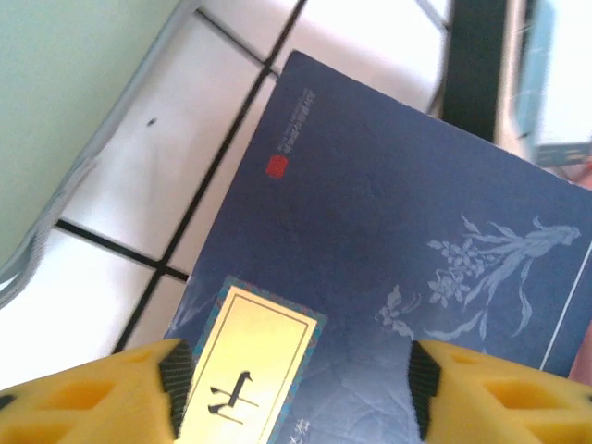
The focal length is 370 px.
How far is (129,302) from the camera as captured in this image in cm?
14.1

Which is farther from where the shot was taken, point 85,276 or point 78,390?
point 85,276

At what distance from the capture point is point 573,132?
288 millimetres

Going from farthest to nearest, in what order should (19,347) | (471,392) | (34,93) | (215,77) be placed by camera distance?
1. (215,77)
2. (19,347)
3. (34,93)
4. (471,392)

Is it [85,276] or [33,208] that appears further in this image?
[85,276]

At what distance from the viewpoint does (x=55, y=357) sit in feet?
0.424

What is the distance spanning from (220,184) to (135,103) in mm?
45

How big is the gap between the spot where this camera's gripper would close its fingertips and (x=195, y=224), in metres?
0.081

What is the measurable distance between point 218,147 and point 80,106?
6.3 centimetres

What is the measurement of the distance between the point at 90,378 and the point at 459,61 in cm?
23.9

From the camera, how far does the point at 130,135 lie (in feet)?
0.455

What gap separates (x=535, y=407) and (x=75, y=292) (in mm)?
140

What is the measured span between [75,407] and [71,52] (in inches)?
3.33

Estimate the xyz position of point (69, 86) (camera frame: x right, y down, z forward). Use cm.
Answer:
(-5.9, -3.6, 9.5)

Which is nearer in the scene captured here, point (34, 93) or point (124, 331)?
point (34, 93)

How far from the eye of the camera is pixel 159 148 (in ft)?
0.474

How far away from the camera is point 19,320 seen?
0.405ft

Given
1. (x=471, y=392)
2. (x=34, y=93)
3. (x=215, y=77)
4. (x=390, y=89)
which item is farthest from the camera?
(x=390, y=89)

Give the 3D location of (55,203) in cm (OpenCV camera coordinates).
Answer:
(-6.6, -0.6, 10.0)

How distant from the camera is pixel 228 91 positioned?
0.158 meters

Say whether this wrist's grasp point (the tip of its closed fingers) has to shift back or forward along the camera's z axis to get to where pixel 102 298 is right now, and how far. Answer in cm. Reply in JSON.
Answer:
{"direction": "forward", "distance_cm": 4.2}

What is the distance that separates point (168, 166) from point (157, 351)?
0.278 ft

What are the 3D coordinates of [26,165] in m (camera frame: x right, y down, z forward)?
(-0.068, -0.015, 0.092)

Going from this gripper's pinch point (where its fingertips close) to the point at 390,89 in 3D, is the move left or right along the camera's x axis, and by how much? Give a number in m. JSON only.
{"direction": "right", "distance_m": 0.053}

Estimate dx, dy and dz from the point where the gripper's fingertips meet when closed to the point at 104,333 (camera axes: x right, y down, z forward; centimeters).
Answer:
(-7.3, 0.7, 4.3)

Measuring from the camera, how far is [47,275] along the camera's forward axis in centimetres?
12.7

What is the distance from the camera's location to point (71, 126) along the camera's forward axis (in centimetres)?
9.8
